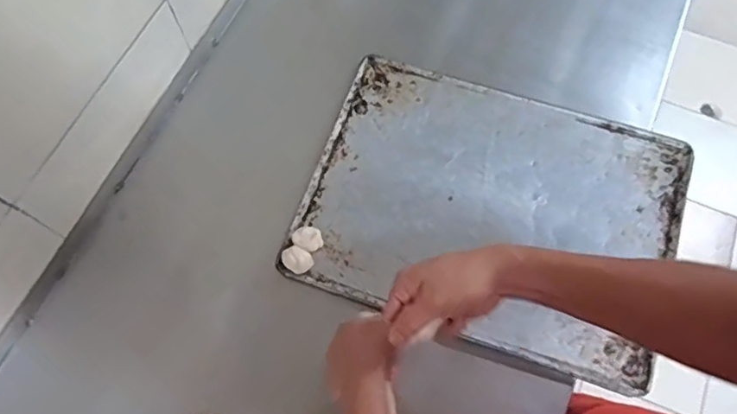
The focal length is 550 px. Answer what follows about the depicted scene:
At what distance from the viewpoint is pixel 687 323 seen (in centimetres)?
41.7

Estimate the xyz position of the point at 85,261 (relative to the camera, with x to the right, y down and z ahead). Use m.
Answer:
(-0.351, 0.067, 0.686)

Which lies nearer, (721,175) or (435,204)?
(435,204)

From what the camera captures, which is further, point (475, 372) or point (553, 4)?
point (553, 4)

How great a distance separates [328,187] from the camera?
710 mm

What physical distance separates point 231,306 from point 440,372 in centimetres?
25.4

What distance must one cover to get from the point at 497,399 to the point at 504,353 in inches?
2.03

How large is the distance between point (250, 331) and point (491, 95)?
1.434 ft

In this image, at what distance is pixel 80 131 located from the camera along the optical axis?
66.3 cm

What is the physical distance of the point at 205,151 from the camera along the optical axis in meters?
0.792

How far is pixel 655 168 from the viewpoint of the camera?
710 millimetres

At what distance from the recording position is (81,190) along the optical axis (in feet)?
2.204

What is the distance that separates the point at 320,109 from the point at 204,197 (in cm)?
22.5

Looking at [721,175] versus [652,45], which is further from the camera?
[721,175]

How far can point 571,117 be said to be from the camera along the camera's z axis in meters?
0.736

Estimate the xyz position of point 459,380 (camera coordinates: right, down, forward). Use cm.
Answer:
(10.4, 20.0, 63.7)

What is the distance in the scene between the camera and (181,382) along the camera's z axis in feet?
1.971

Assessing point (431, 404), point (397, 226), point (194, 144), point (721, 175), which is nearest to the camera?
point (431, 404)

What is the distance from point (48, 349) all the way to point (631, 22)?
90.5 cm

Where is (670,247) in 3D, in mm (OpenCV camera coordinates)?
(365, 49, 670)

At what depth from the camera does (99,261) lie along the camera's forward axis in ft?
2.287

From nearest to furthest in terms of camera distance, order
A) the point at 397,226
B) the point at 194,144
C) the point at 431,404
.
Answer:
the point at 431,404 → the point at 397,226 → the point at 194,144

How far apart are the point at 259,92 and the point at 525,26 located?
0.403 m
